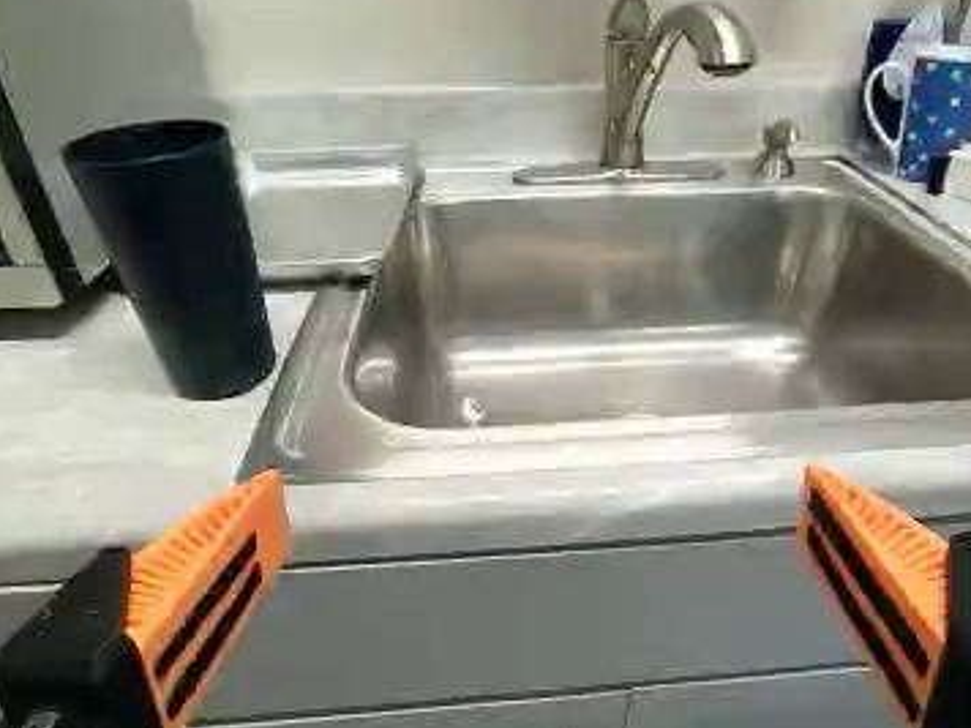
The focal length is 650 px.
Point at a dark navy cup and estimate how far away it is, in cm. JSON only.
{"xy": [175, 260], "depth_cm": 38.3}
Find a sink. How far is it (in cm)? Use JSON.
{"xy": [702, 312], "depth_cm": 82.7}
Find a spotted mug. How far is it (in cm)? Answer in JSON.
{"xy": [945, 107], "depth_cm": 72.0}
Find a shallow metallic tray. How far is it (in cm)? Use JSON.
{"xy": [328, 214], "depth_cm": 68.7}
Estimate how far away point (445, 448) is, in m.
0.401
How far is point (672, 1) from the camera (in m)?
0.797
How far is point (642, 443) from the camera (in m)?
0.406
